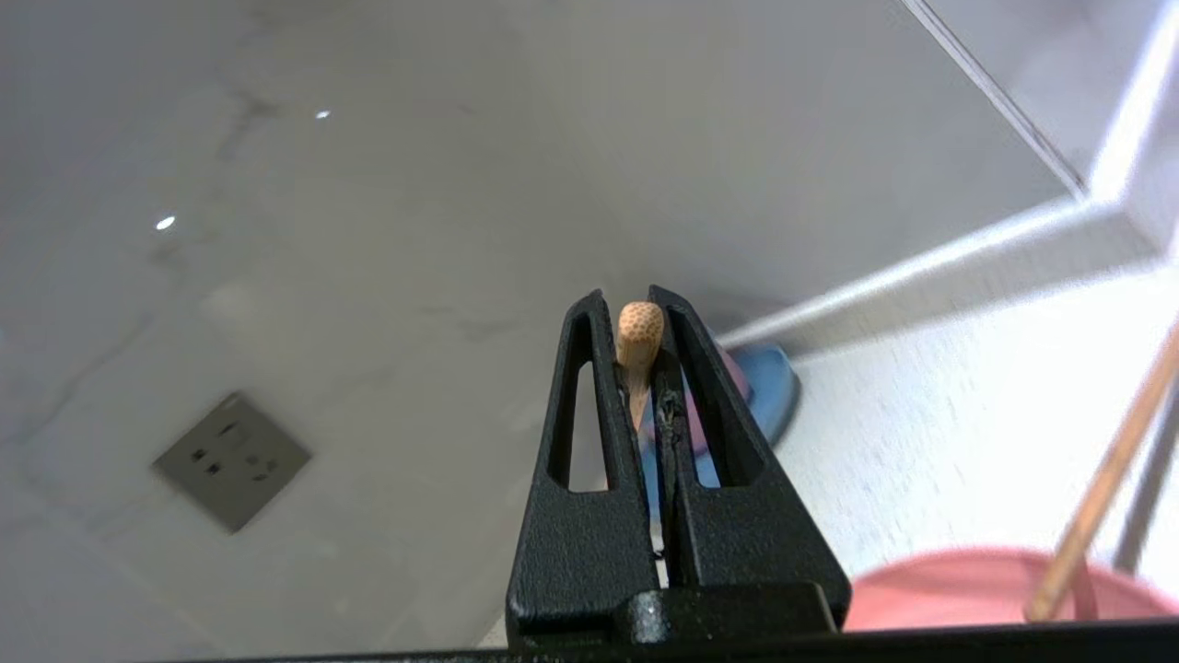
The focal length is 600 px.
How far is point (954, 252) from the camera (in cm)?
37.9
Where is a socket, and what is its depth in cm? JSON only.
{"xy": [230, 460], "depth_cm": 50.2}
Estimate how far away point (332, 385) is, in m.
0.545
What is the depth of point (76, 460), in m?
0.464
